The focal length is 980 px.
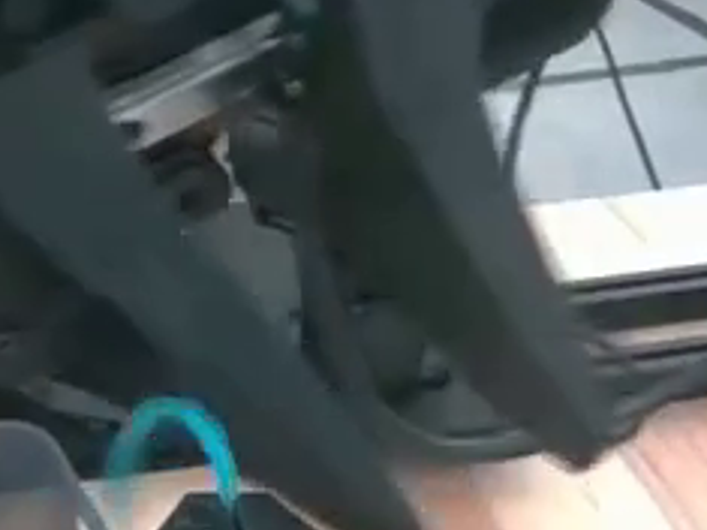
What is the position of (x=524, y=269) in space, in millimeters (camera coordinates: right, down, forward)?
(21, 1, 134)

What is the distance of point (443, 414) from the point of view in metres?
0.420

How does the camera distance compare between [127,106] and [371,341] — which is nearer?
[127,106]

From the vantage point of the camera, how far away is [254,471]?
124 mm

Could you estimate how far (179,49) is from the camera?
0.504 ft

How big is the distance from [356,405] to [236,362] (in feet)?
0.996

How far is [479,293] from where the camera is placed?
13.5 cm

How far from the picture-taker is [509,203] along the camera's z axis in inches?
5.41

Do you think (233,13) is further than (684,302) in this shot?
No

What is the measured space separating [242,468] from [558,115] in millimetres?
2948

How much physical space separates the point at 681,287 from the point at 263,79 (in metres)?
0.393

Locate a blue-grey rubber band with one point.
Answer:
[179,444]

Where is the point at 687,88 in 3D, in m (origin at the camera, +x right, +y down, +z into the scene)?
(0.919, -0.491, 3.120)

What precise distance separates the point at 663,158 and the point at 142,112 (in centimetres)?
273.0

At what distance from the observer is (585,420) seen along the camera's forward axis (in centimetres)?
12.6

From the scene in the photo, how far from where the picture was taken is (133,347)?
0.456ft

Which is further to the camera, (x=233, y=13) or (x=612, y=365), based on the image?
(x=612, y=365)

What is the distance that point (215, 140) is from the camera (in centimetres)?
17.1
